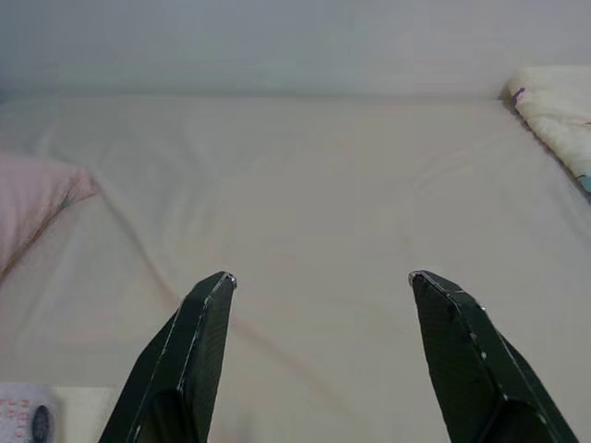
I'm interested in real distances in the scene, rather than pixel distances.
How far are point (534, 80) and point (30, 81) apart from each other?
116.5 cm

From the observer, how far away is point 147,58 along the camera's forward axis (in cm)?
85.0

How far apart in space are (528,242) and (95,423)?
1.986 feet

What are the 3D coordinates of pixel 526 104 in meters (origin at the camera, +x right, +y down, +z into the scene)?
(0.504, -0.256, 0.823)

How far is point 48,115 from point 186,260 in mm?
571

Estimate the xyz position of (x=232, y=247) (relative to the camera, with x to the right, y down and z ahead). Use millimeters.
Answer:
(-96, 40, 551)

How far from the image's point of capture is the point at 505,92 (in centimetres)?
89.6

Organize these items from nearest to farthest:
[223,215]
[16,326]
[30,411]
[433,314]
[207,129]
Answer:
[433,314]
[30,411]
[16,326]
[223,215]
[207,129]

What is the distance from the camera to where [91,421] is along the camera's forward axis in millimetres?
384

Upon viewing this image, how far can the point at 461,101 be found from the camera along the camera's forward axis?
885 millimetres

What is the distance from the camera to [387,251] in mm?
549

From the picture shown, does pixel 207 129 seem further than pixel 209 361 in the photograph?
Yes

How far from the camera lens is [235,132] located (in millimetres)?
785

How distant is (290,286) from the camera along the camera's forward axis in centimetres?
50.4

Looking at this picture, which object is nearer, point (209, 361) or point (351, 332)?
point (209, 361)

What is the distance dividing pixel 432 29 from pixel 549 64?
304 millimetres

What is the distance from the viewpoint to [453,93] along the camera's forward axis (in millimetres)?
915

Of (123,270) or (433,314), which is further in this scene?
(123,270)

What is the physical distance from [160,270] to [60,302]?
0.129 metres

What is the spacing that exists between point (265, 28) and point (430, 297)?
843 mm

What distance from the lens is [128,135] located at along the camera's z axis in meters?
0.780

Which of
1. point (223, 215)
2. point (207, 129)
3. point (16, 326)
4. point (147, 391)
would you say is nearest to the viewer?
point (147, 391)

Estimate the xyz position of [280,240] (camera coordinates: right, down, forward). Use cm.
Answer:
(-2.7, 2.9, 56.3)
